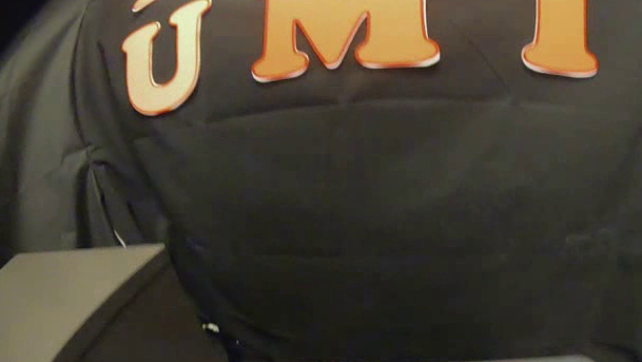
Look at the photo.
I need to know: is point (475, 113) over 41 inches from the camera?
No.
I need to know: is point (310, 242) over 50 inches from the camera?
No.
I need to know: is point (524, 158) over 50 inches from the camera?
No.
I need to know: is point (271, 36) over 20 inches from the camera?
Yes.
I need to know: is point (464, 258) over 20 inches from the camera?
Yes.
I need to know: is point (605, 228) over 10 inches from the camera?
Yes.
